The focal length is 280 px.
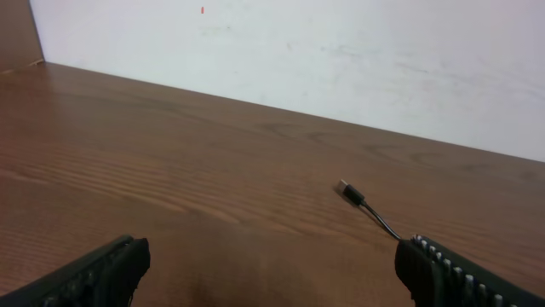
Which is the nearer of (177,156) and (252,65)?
(177,156)

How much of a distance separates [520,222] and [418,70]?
313mm

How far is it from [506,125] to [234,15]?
61.4cm

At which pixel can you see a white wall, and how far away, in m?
(341, 51), 0.543 m

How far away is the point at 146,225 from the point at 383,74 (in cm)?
50.4

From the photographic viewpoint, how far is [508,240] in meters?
0.38

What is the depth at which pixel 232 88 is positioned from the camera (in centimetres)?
60.1

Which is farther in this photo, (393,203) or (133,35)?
(133,35)

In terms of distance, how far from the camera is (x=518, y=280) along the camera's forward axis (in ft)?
1.05

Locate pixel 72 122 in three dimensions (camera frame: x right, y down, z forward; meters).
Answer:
(-0.315, -0.049, 0.428)

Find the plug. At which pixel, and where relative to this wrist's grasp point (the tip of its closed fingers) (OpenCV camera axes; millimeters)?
[349, 194], offset (106, 22, 291)

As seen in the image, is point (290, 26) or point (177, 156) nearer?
point (177, 156)

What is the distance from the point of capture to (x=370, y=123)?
0.61 metres

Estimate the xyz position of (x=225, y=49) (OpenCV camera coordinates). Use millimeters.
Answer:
(-100, -211, 561)

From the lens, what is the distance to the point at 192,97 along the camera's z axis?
1.905 feet

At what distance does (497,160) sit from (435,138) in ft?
0.43

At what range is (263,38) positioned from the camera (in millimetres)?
544

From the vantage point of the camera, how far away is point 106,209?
299 mm

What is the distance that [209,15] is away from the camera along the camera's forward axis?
531 mm
